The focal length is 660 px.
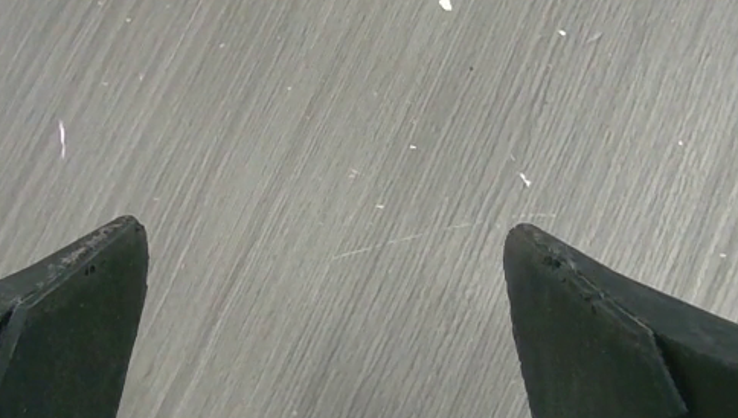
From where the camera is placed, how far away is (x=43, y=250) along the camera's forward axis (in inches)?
14.74

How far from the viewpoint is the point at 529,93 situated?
1.082 ft

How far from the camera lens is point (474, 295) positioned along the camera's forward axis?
12.45 inches

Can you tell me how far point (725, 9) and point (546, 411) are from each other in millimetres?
272

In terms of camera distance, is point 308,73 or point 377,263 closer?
point 377,263

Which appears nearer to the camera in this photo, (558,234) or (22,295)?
(22,295)

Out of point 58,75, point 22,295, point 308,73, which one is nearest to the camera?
point 22,295

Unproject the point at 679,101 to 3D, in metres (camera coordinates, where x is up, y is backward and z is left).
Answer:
(0.051, -0.313, -0.146)

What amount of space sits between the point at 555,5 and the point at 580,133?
0.070 meters

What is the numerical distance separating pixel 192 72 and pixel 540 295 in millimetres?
302

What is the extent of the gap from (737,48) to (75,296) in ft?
1.034

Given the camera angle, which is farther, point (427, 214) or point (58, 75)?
point (58, 75)

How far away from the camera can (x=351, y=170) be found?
34.3 centimetres

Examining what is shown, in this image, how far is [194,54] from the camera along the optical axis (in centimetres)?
37.9

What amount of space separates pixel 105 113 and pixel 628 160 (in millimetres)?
290

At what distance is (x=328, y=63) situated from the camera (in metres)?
0.359

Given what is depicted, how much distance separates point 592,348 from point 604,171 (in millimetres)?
230

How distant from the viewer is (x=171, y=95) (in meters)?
0.377

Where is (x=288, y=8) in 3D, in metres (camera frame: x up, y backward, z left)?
(0.116, -0.371, 0.046)

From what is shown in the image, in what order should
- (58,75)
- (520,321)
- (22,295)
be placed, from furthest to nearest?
(58,75)
(520,321)
(22,295)

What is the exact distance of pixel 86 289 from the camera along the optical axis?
4.40 inches

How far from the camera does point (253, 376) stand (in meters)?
0.332

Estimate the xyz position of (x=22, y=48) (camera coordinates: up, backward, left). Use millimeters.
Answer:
(105, -410, 227)
